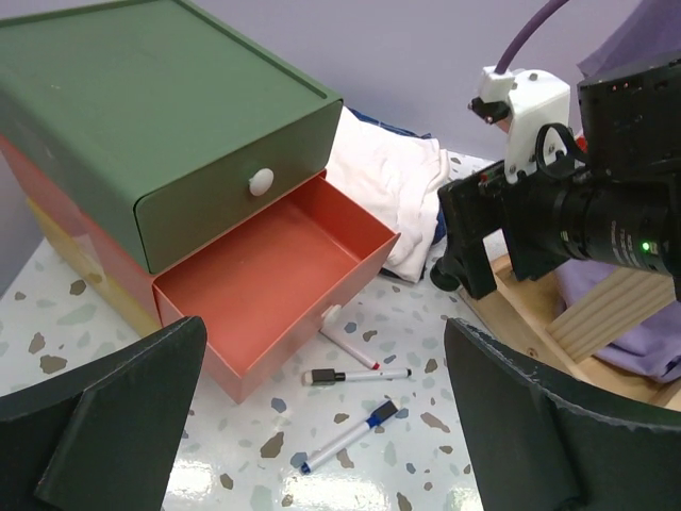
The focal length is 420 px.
The approach-axis offset between the TCP and the green box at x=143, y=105 is 17.3 centimetres.
Compared with the jaws, the green box is off to the left.
